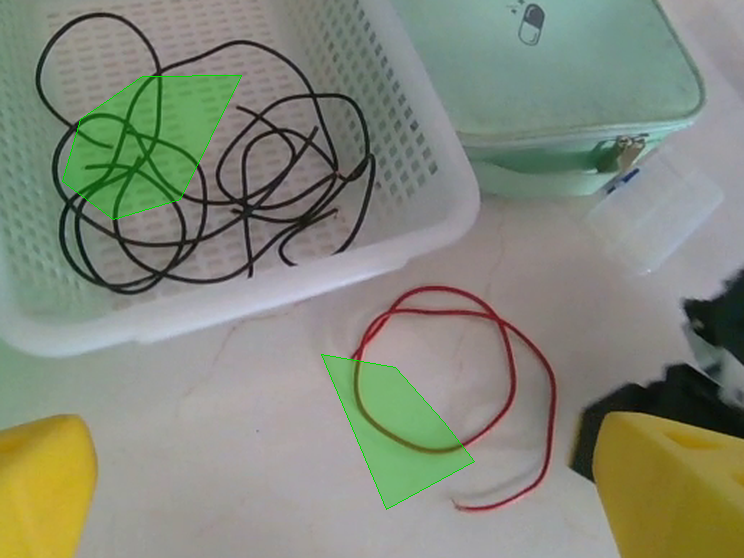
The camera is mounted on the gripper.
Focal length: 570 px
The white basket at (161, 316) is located nineteen centimetres from the end effector's fingertips.
